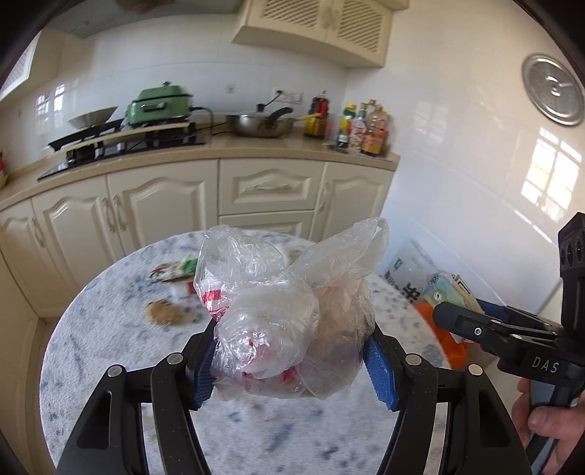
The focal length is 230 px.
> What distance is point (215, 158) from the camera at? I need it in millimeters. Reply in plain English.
I'd say 680 mm.
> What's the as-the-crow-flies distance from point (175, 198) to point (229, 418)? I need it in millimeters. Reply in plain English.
About 723 mm.
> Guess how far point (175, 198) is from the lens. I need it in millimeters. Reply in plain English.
Roughly 707 mm.
